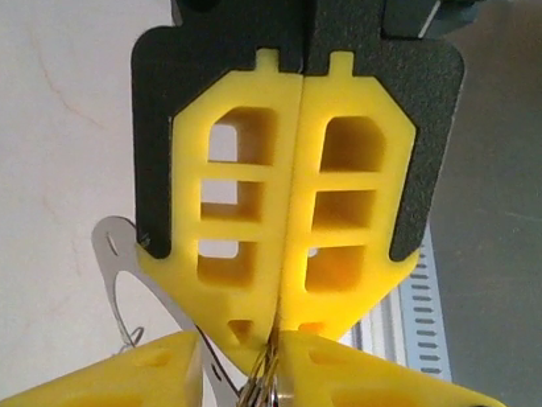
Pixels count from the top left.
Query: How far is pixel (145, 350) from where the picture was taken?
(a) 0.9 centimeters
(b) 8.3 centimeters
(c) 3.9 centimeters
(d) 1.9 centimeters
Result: b
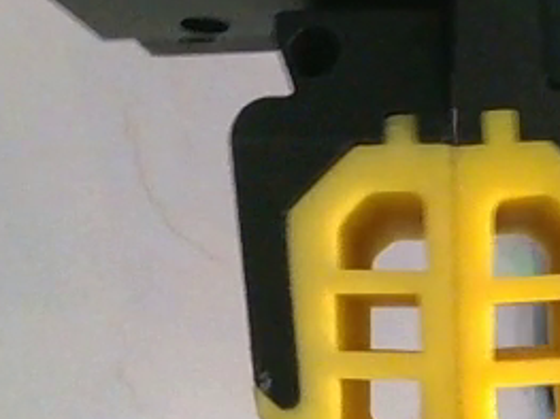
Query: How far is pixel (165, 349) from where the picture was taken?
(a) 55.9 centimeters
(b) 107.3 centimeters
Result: a
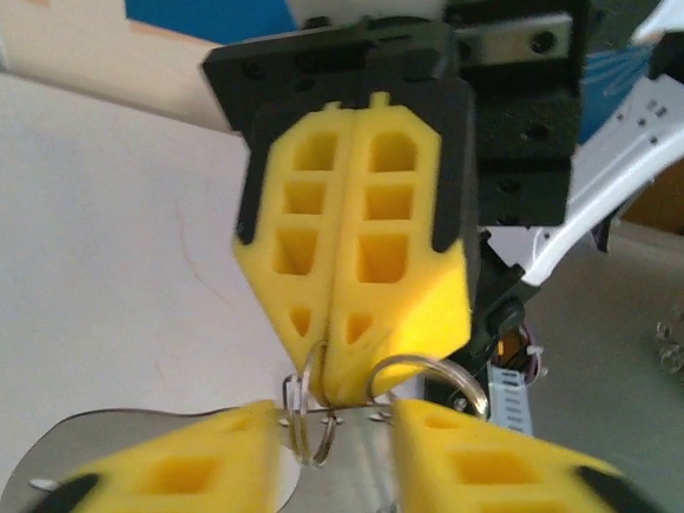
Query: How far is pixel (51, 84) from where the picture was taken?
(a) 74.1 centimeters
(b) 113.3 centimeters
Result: a
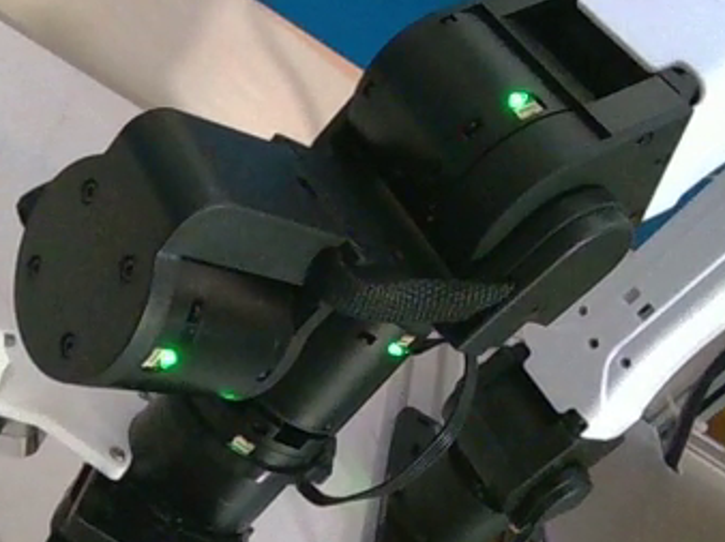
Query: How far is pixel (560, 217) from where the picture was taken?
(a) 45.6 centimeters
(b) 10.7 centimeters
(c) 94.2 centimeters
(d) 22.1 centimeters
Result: d
